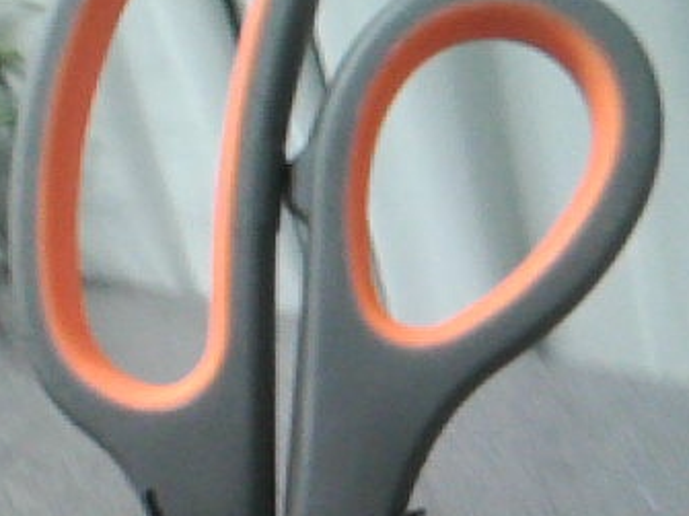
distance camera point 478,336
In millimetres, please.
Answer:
113 mm
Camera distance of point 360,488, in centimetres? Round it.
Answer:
11 cm
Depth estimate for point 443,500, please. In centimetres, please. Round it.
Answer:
53 cm
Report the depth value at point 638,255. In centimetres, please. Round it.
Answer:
57 cm
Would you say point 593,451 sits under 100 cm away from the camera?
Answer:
yes
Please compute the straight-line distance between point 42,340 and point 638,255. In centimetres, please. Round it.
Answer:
50 cm
